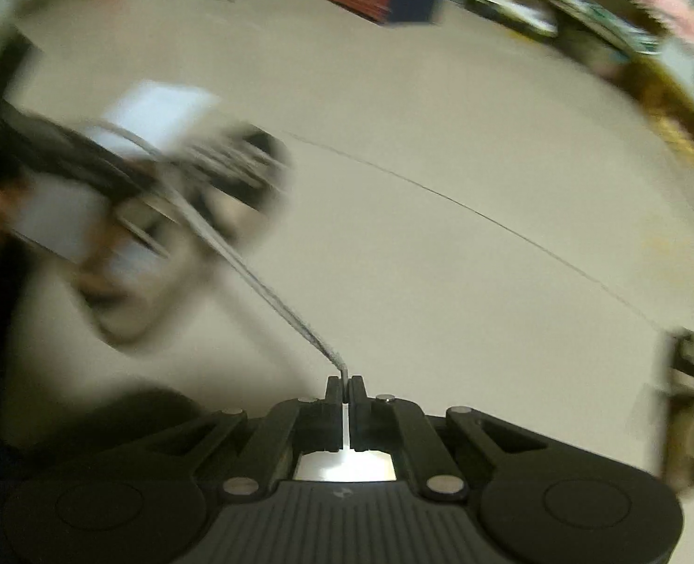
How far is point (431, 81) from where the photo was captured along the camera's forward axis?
48.8 cm

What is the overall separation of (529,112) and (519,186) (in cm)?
23.4

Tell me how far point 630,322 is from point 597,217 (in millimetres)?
164

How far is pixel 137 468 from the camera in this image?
5.3 centimetres

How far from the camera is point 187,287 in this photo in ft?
0.89

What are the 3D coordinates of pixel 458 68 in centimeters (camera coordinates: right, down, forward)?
(20.6, -39.8, 53.2)

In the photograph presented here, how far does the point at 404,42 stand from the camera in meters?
0.55

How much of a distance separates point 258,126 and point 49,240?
0.901 feet

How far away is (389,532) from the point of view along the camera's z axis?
1.70 inches

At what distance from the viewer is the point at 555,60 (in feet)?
2.39

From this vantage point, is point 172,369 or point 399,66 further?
point 399,66

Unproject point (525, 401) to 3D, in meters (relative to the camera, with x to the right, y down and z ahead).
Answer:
(0.166, 0.108, 0.276)

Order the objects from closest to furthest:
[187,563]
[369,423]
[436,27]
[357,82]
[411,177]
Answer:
[187,563] → [369,423] → [411,177] → [357,82] → [436,27]

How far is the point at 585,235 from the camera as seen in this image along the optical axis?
1.278 feet

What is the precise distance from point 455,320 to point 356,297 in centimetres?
9.2

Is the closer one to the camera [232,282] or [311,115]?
[232,282]

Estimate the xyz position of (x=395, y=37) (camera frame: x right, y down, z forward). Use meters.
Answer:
(0.096, -0.483, 0.556)

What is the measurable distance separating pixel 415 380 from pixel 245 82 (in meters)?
0.44

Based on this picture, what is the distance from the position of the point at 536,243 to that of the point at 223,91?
0.45 m

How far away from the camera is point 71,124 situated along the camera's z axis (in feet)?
1.15

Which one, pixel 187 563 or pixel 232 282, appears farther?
pixel 232 282

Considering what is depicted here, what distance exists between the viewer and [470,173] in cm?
39.3

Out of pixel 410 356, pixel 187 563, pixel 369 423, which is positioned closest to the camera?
pixel 187 563
